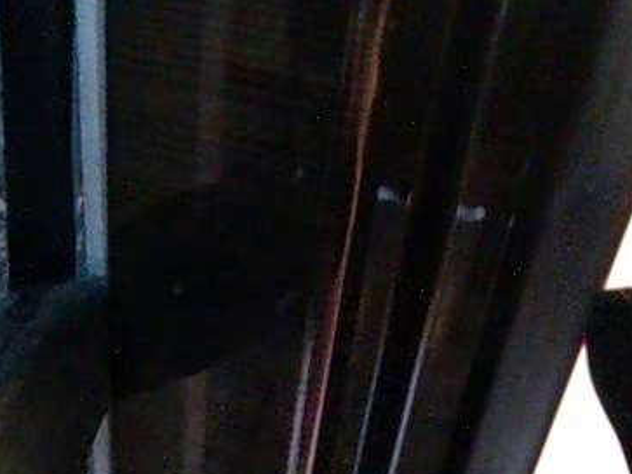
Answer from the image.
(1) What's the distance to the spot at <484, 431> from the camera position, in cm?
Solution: That's 9.9 cm.
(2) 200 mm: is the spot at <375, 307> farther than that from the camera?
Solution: No.
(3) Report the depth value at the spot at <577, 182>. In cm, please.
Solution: I'd say 8.2 cm.
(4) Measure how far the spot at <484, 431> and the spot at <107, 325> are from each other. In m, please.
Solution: The distance is about 0.054 m.
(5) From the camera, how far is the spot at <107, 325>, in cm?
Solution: 9.3 cm or so.
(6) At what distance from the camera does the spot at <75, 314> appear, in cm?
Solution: Depth: 8.4 cm.
